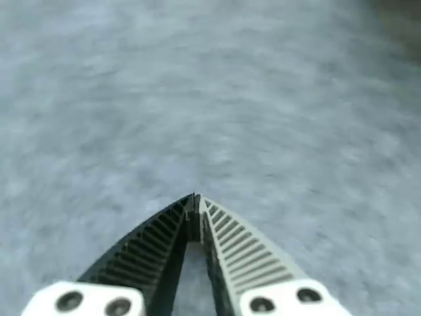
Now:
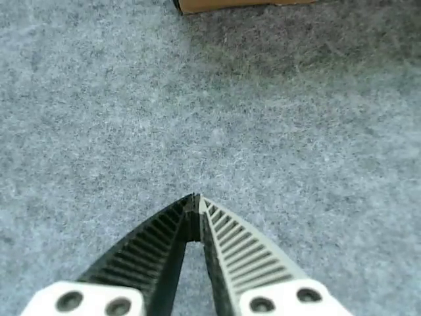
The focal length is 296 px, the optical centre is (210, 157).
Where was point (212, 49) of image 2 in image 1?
[404, 22]
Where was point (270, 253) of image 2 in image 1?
on the gripper
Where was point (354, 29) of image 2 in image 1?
out of view
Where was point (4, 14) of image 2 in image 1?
out of view
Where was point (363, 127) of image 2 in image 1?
out of view
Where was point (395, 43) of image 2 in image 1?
out of view
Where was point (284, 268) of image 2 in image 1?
on the gripper
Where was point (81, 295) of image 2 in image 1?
on the gripper
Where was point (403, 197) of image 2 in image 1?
out of view
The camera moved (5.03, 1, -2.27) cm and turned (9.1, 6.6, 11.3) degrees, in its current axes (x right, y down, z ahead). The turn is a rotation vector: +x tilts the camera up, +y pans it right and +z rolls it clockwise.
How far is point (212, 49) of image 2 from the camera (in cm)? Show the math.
Same point in image 1: (404, 22)
Lens distortion: small
Without the rotation = (404, 22) rotated by (-9.1, -6.6, -11.3) degrees = (327, 54)
Shift in x = 327 - 212 = 115 px
Pixels from centre = 327 - 210 = 117 px
Depth = (focal length * move right - pixels from centre * move ahead) / shift = (296 * 5.03 - 117 * (-2.27)) / 115 = (1488.88 - (-265.59)) / 115 = 1754.47 / 115 = 15.3 cm
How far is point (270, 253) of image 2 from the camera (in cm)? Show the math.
Same point in image 1: it moves with the camera, so can't triangulate
Depth ≈ 9.1 cm
